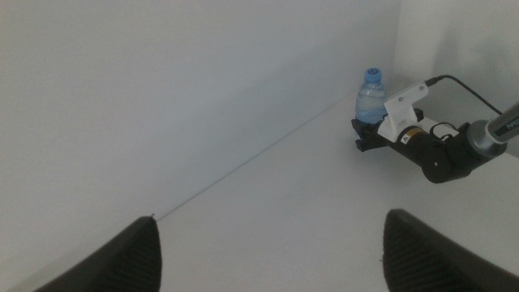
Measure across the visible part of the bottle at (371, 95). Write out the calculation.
Real span ≈ 11.2 cm
Edges: (370, 123), (373, 67)
Span in pixels = √((373 − 370)² + (123 − 67)²) = 56 px
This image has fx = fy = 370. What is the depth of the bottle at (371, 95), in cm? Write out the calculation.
Depth = focal length × real span ÷ span in pixels = 370 × 11.2 ÷ 56 = 74.0 cm
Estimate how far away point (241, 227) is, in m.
0.684
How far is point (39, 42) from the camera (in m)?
0.441
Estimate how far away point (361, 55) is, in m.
0.885
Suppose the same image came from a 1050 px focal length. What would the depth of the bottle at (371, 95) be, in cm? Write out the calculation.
Depth = focal length × real span ÷ span in pixels = 1050 × 11.2 ÷ 56 = 210.0 cm
